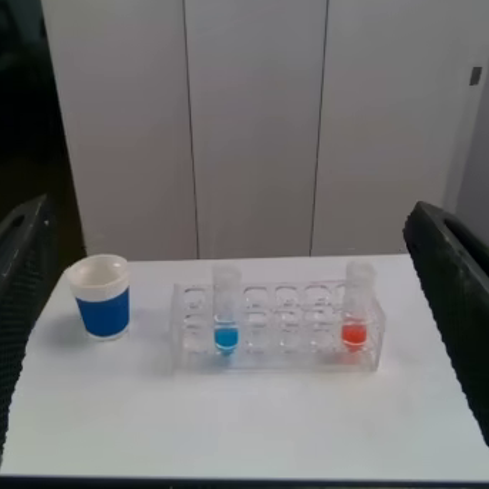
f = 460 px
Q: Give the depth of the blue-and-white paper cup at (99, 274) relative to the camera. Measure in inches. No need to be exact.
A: 24 inches
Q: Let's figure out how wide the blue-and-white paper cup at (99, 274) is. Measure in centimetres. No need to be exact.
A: 6 centimetres
